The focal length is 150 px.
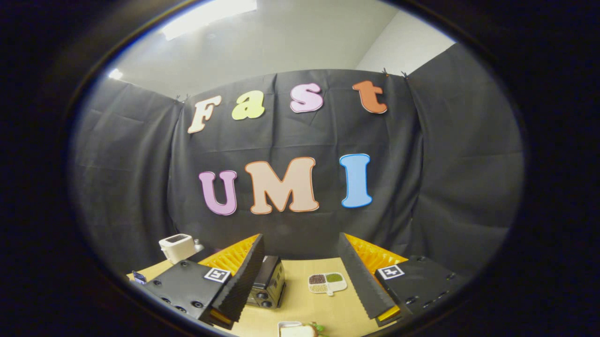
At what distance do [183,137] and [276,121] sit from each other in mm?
769

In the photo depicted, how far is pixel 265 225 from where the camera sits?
30.69 inches

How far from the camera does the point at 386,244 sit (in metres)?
0.732

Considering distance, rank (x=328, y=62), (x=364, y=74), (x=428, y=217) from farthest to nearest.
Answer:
1. (x=328, y=62)
2. (x=364, y=74)
3. (x=428, y=217)

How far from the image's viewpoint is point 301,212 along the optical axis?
2.525ft

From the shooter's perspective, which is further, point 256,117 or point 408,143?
point 256,117

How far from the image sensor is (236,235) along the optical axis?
0.790 meters

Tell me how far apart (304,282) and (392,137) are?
976 millimetres

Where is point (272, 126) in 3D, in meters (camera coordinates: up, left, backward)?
(0.309, 0.173, -0.803)

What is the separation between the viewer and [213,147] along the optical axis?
83.5cm

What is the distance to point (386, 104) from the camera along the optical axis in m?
0.765

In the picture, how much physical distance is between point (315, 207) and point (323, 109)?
0.613m

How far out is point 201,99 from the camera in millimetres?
892

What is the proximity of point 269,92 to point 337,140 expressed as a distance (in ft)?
1.825

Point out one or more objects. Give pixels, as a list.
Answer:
- dark cloth wall [140, 187]
- bright light panel [211, 18]
- wooden table [309, 304]

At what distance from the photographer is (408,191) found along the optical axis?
72.3cm

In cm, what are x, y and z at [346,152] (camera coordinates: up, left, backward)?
(13.2, -21.9, -76.7)

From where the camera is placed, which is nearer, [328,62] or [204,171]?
[204,171]
